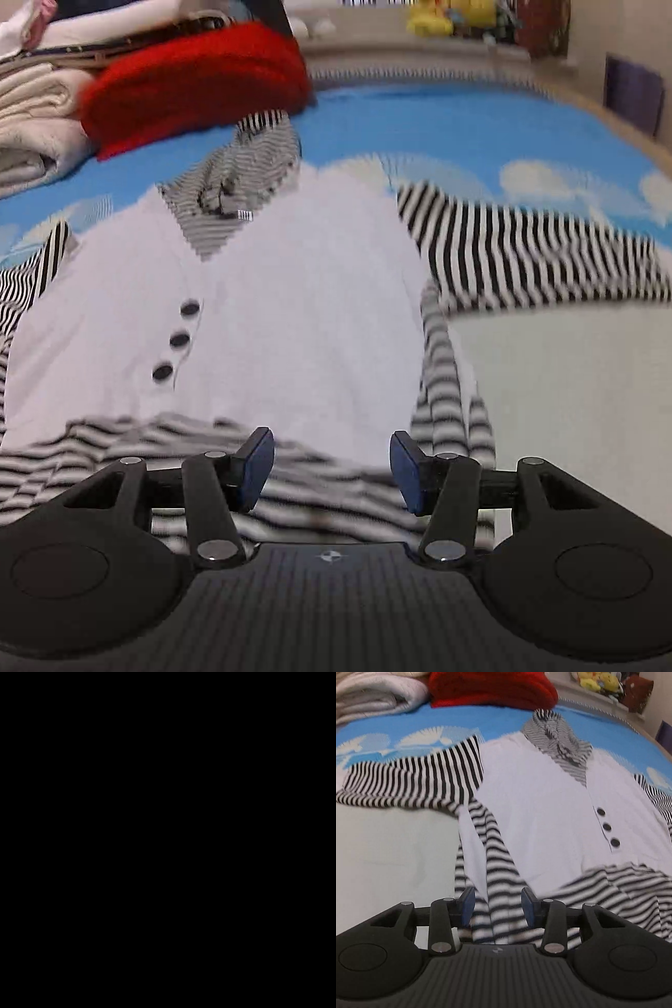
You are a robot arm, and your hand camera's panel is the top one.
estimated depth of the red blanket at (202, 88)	703 millimeters
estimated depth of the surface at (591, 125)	724 millimeters
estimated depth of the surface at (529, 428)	255 millimeters
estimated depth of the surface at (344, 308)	351 millimeters
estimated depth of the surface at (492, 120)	726 millimeters
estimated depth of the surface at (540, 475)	80 millimeters
